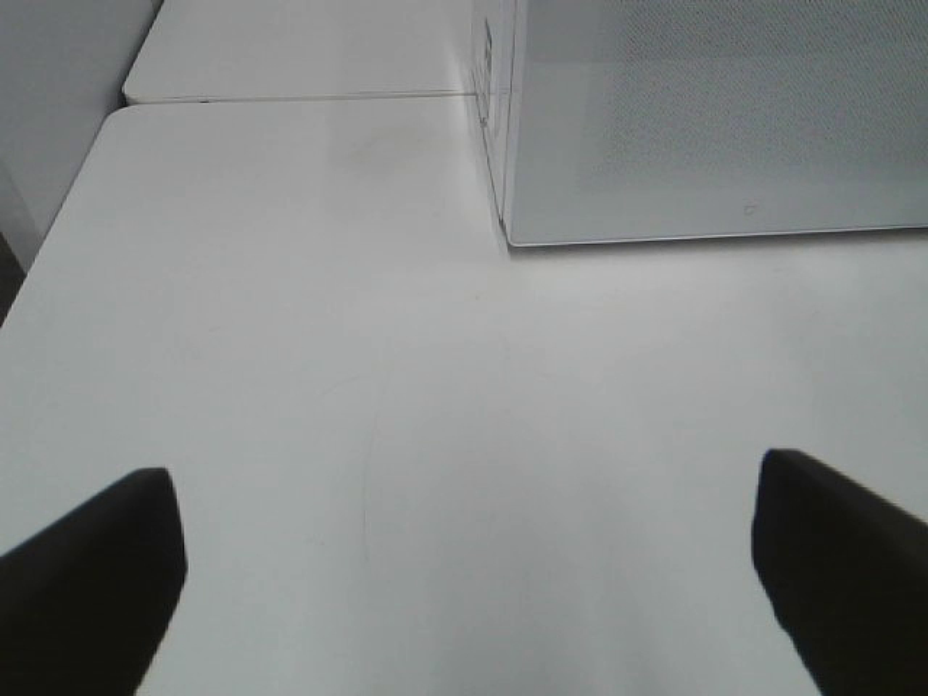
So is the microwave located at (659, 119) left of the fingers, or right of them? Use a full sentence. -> Compared with the jaws, the microwave located at (659, 119) is off to the right.
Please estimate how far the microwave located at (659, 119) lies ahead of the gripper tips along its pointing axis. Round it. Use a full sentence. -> Projected onto the approach axis, the distance from the fingertips to the microwave located at (659, 119) comes to 0.38 m.
